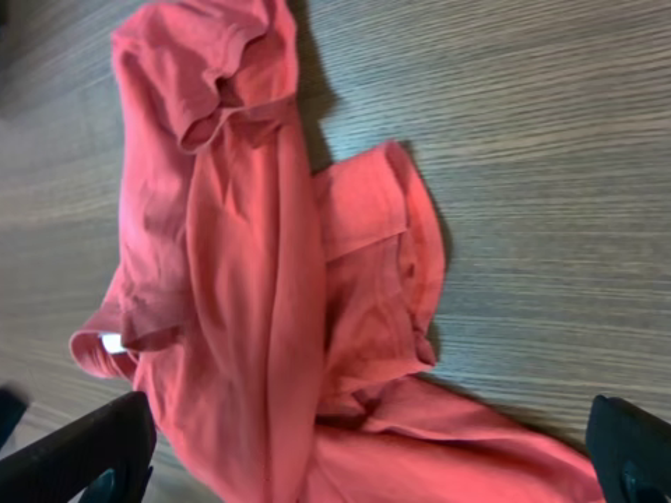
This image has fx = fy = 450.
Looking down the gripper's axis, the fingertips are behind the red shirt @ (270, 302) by 160 mm.
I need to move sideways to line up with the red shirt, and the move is 66 mm left.
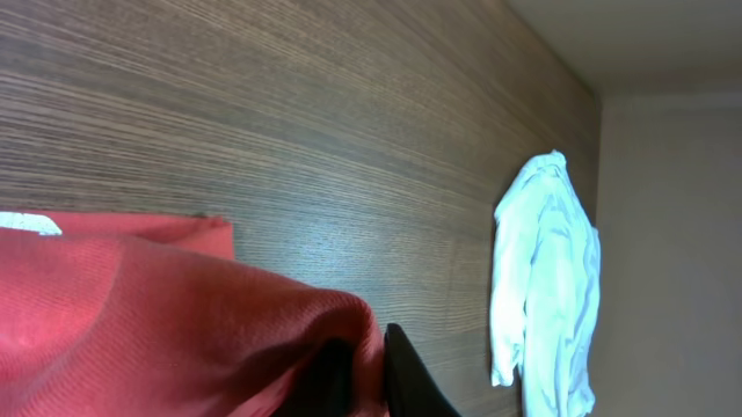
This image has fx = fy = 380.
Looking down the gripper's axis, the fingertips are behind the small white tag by 73 mm.
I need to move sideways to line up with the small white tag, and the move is 146 mm left.
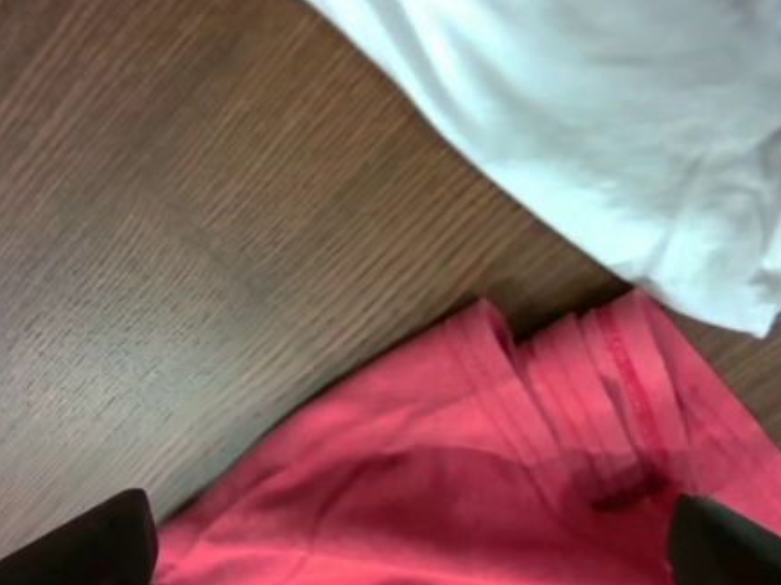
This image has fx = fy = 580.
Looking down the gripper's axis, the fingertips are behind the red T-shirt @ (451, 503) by 87 mm.
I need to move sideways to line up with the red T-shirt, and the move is 10 mm right.
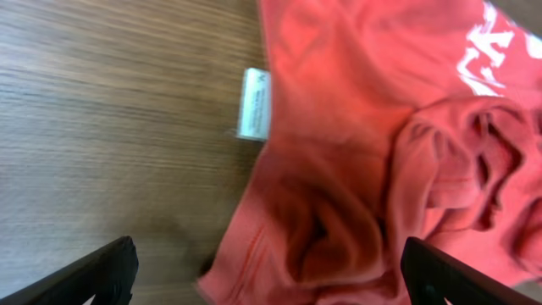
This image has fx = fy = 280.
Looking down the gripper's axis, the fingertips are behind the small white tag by 61 mm.
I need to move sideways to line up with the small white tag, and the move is 7 mm left.
